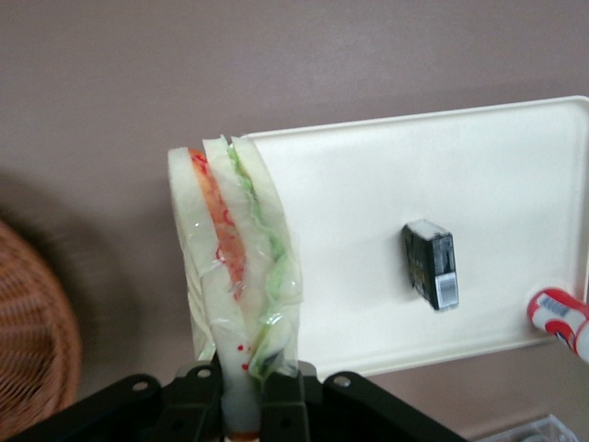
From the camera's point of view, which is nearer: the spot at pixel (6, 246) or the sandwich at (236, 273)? That would be the sandwich at (236, 273).
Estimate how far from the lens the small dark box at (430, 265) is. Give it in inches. Maybe 12.6 inches.
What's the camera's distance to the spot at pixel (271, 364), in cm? 11.9 centimetres from the camera.
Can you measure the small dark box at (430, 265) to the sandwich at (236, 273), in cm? approx 23.8 centimetres
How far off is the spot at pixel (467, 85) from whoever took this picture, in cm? Roughly 33.7 centimetres from the viewpoint.
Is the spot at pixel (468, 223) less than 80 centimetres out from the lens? Yes.
